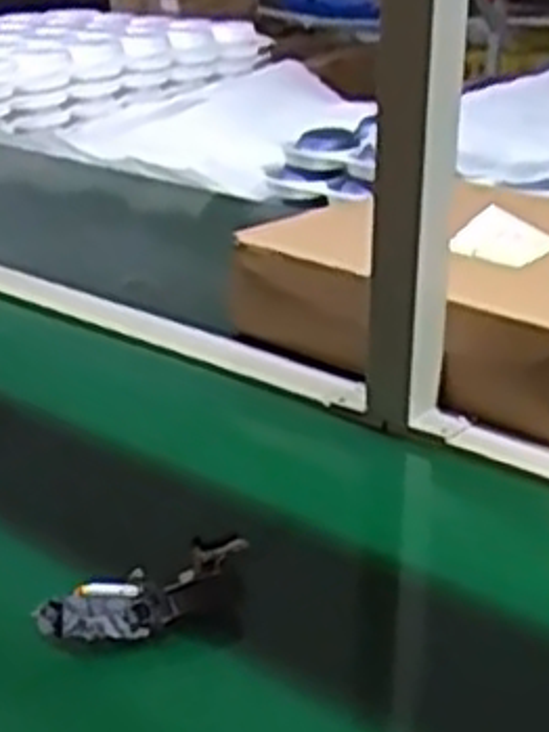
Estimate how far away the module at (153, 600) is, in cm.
62.6
